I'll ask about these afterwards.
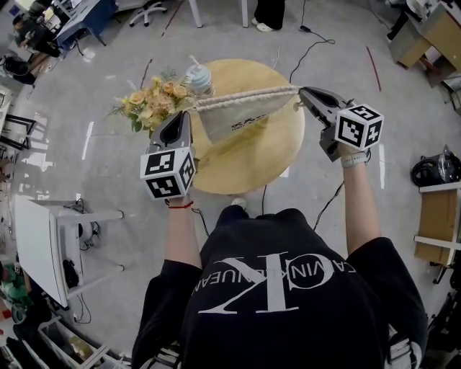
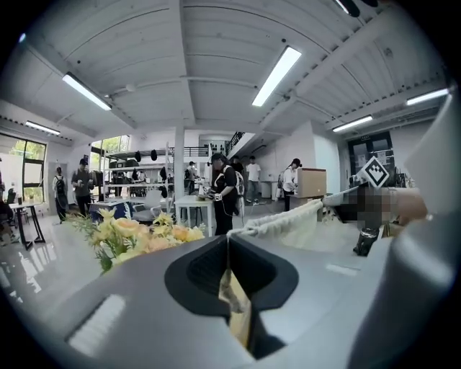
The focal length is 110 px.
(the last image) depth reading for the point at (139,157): 2.16 m
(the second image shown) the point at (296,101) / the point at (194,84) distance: 2.28 m
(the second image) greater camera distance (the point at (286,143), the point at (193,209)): The point at (286,143)
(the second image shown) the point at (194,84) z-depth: 1.60 m
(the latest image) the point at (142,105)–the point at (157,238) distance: 3.25 m
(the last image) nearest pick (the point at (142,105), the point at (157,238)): The point at (157,238)
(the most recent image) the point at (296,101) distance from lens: 1.95 m
